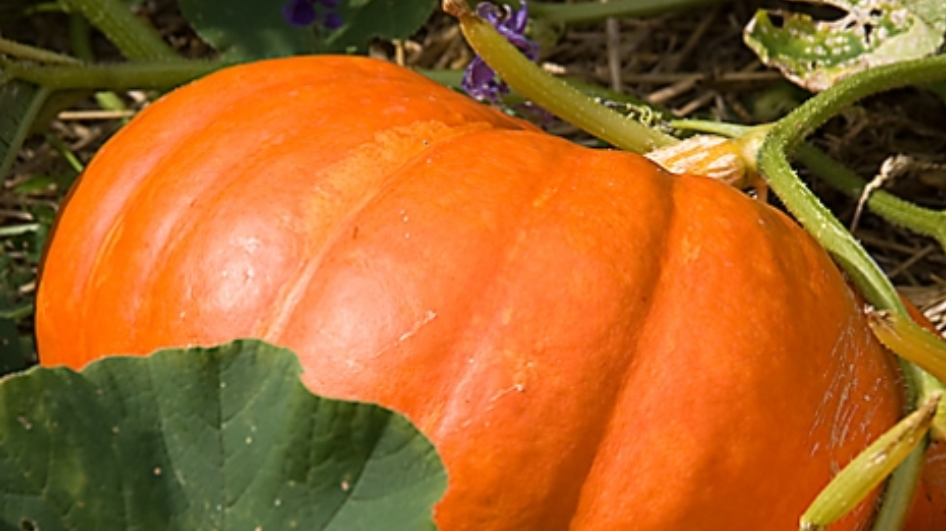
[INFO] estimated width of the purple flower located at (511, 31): 28 mm
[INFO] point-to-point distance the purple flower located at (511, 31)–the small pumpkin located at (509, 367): 321 mm
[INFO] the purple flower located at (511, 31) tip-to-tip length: 51 mm
